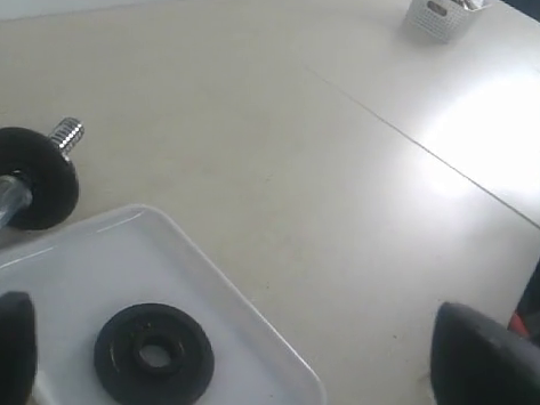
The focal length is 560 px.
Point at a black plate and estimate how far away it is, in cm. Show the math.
Pixel: (154, 358)
Endpoints: (112, 317), (195, 400)
Apparent size = sqrt((195 - 112)^2 + (400 - 317)^2) = 117 px
Actual size: about 9.1 cm
Depth = focal length * actual size / apparent size = 560 * 9.1 / 117 = 43.6 cm
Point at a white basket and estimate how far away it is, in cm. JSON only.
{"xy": [444, 2], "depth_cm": 121.8}
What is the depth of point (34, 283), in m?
0.454
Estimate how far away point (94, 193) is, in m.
0.553
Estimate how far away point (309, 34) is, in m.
1.036
